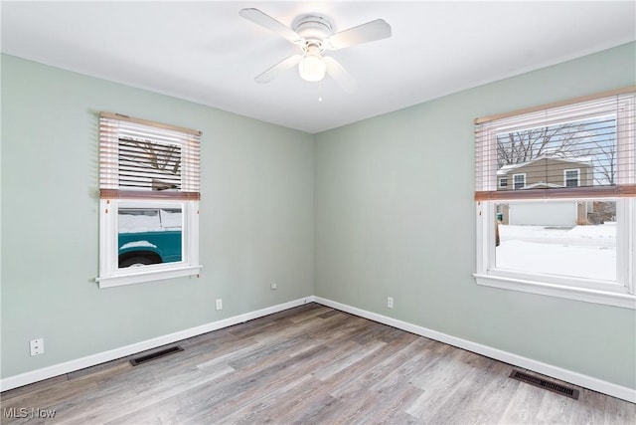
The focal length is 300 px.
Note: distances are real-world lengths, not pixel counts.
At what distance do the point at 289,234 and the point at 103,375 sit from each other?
2542 millimetres

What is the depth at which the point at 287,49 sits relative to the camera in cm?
237

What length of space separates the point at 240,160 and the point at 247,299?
5.79 ft

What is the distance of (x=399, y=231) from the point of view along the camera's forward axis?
3627 millimetres

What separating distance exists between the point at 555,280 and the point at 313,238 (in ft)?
9.83

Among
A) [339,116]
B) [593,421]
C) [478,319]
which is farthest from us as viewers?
[339,116]

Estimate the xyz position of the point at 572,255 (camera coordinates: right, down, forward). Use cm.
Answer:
(214, 36, 255)

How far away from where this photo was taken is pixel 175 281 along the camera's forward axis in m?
3.27

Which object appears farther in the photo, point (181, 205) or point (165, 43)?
point (181, 205)

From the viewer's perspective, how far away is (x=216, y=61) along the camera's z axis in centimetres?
254

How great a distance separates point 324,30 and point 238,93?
147 centimetres

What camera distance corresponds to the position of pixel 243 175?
3.87 m

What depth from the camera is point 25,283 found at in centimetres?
244

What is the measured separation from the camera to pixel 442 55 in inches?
96.3

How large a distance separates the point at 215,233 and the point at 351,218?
70.2 inches

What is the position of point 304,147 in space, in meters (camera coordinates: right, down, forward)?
(-0.20, -0.98, 4.61)

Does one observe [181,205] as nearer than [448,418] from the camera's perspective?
No

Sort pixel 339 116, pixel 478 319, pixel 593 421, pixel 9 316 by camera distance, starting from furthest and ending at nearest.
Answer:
pixel 339 116 → pixel 478 319 → pixel 9 316 → pixel 593 421

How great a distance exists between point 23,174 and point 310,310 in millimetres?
3379

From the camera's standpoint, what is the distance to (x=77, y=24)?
2.04 meters

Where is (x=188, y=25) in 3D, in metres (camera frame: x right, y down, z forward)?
(-0.88, -1.26, 2.06)

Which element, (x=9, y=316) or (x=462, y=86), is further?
(x=462, y=86)

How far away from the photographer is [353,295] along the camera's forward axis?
4148 millimetres
